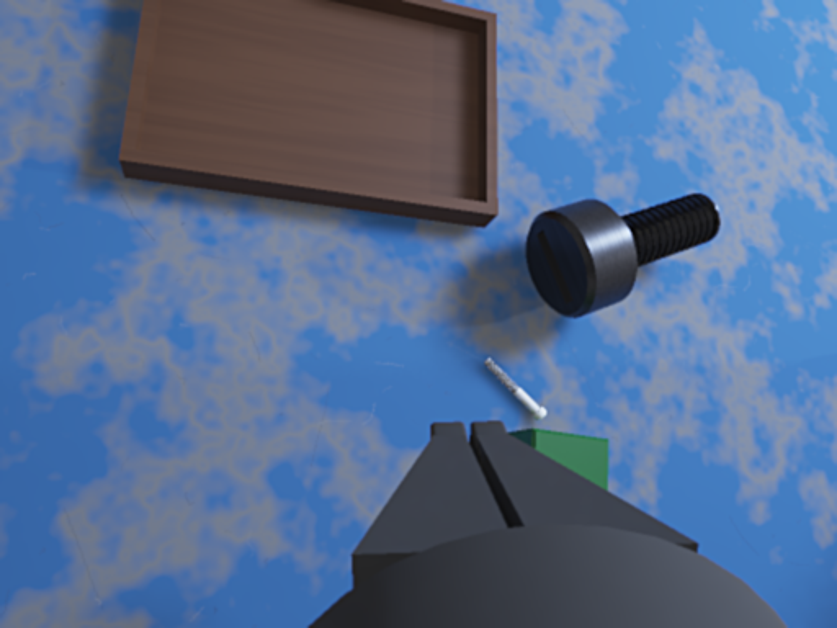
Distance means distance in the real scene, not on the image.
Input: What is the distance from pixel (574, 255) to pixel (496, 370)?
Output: About 47 mm
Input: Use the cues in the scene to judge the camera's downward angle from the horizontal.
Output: About 68°
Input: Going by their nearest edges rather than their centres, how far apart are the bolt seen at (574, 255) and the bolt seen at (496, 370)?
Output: About 28 mm
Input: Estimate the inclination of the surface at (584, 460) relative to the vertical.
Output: About 90°
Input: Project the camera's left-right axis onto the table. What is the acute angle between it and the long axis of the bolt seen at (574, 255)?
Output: About 22°
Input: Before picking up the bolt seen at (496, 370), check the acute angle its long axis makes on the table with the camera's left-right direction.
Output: About 43°
